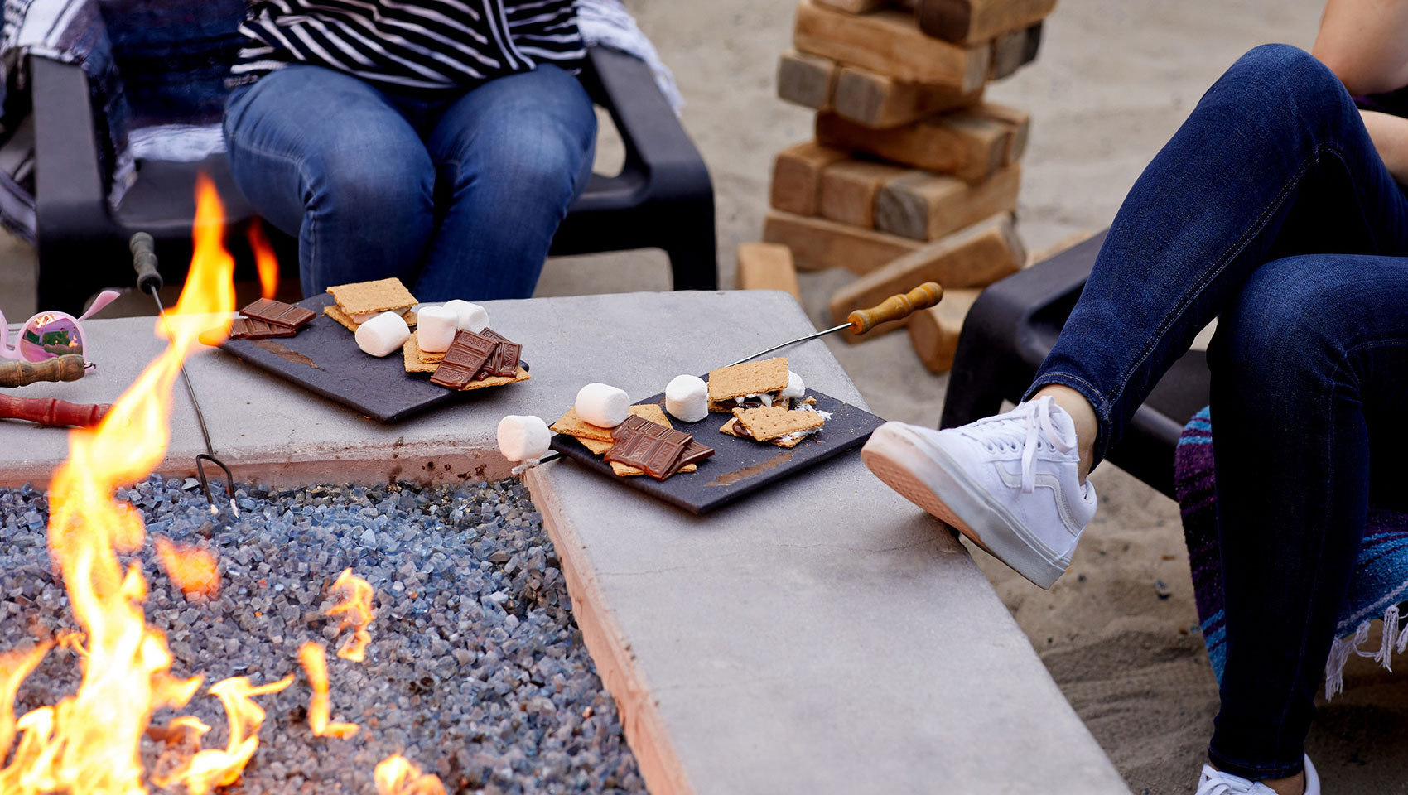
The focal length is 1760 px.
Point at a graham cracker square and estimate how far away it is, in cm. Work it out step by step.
Pixel: (748, 378)
Edge pixels: (708, 387), (786, 370)
Apparent size = √((786 - 708)² + (387 - 370)²) = 80 px
Actual size ≈ 6.1 cm
Depth = focal length × actual size / apparent size = 1760 × 6.1 / 80 = 134.2 cm
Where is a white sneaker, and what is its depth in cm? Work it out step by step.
Pixel: (995, 481)
Edge pixels: (872, 436), (1088, 518)
Apparent size = √((1088 - 872)² + (518 - 436)²) = 231 px
Actual size ≈ 15.9 cm
Depth = focal length × actual size / apparent size = 1760 × 15.9 / 231 = 121.1 cm
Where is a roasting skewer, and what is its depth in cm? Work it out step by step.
Pixel: (154, 289)
Edge pixels: (137, 233), (235, 514)
Apparent size = √((235 - 137)² + (514 - 233)²) = 298 px
Actual size ≈ 25.4 cm
Depth = focal length × actual size / apparent size = 1760 × 25.4 / 298 = 150.0 cm
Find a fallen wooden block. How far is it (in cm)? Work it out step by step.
Pixel: (939, 266)
Edge pixels: (831, 310), (1017, 238)
Apparent size = √((1017 - 831)² + (310 - 238)²) = 199 px
Actual size ≈ 25.1 cm
Depth = focal length × actual size / apparent size = 1760 × 25.1 / 199 = 222.0 cm
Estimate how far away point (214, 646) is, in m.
1.210
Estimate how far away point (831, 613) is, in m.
1.164
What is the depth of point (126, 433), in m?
1.315
